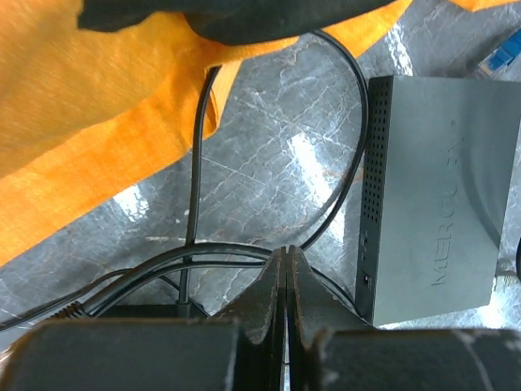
lens-to-switch @ x=444, y=192 distance: 23.3 cm
the switch @ x=444, y=192 end-to-end length: 15.7 cm
viewer distance to the loose blue plug @ x=511, y=49: 23.2 cm
